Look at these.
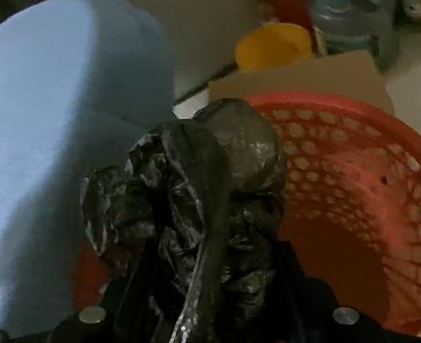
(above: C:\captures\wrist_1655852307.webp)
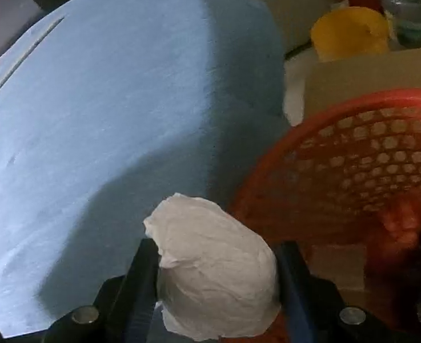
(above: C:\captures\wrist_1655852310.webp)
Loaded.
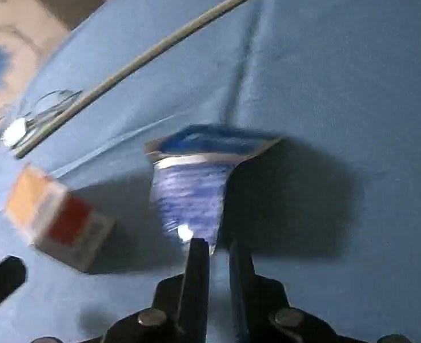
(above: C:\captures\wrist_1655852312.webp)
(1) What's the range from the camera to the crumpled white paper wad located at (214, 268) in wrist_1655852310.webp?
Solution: That's 10.0 cm.
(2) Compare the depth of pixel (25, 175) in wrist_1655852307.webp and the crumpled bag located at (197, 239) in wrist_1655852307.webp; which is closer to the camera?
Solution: the crumpled bag located at (197, 239) in wrist_1655852307.webp
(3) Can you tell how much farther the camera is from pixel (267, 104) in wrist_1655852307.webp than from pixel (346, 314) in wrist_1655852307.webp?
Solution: That's about 17.3 cm.
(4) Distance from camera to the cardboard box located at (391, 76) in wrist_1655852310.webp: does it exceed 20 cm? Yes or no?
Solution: Yes
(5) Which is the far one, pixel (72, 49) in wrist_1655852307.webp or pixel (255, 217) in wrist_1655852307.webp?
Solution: I think pixel (72, 49) in wrist_1655852307.webp.
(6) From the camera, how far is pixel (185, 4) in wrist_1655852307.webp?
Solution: It's about 92.0 cm away.
